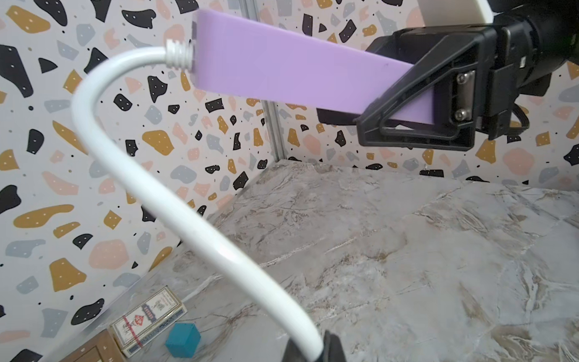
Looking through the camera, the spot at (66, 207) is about 45.7 centimeters away.
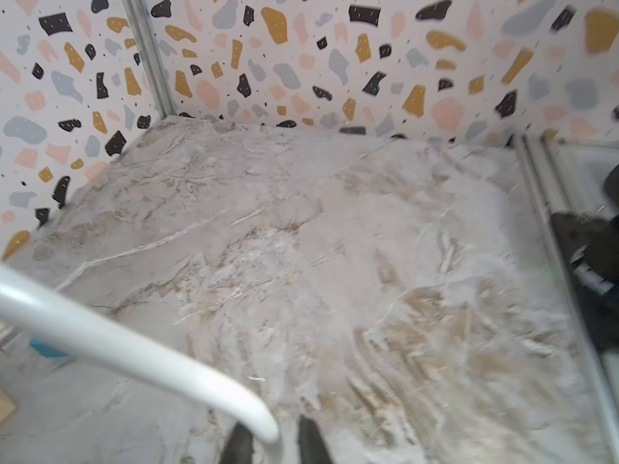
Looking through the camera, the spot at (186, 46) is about 65.7 centimeters away.
